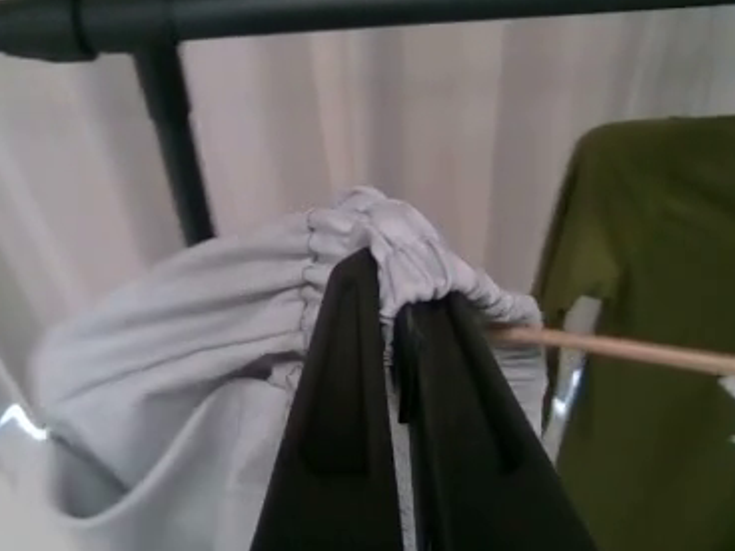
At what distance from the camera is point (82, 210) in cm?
118.5

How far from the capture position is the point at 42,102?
40.97 inches

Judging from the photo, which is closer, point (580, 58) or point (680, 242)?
point (680, 242)

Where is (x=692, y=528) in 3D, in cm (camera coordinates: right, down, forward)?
(30.9, 24.2, 62.8)

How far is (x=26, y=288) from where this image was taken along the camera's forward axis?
1311 millimetres

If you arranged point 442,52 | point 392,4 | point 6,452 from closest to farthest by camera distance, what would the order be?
point 392,4 < point 442,52 < point 6,452

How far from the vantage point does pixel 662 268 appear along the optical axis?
1.669 ft

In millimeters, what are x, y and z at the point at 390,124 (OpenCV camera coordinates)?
(38, -256, 1115)

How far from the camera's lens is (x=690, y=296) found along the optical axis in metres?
0.506

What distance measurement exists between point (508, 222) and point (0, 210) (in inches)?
37.92

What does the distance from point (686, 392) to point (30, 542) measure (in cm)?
128.5

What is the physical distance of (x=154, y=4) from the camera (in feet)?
1.001

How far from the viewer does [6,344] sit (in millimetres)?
1329

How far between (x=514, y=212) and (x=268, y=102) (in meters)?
0.507

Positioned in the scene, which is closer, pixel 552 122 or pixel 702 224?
pixel 702 224

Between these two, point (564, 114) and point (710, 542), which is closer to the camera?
point (710, 542)

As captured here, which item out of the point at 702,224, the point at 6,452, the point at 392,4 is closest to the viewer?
the point at 392,4

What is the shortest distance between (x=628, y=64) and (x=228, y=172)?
0.690m

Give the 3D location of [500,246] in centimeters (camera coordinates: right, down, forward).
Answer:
(26.2, -5.7, 131.1)

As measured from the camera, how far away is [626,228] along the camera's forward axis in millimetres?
512

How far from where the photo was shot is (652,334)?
53.4 centimetres

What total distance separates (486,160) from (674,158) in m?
0.716

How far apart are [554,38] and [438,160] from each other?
270mm
